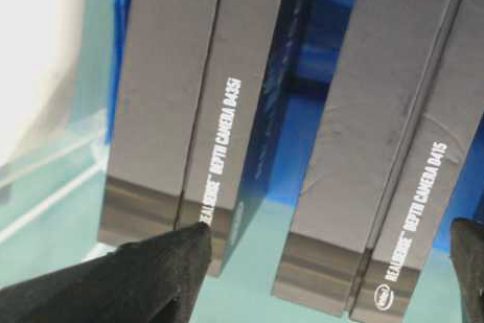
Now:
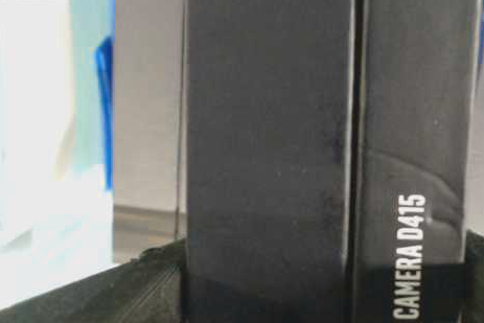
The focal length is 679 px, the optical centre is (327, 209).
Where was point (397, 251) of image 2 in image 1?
moved
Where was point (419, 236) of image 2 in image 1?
moved
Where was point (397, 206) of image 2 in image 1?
moved
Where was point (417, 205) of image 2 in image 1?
moved
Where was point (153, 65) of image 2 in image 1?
[176, 16]
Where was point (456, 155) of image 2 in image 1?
moved
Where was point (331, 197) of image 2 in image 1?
moved
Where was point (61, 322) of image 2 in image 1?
on the gripper
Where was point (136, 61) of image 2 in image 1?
[156, 7]
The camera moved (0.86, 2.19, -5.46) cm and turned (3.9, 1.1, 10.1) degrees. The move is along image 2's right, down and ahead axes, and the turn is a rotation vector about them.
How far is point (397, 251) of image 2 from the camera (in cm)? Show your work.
Same point in image 1: it moved, so can't triangulate
Depth ≈ 12.0 cm
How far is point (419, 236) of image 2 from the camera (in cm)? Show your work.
Same point in image 1: it moved, so can't triangulate
Depth ≈ 11.9 cm
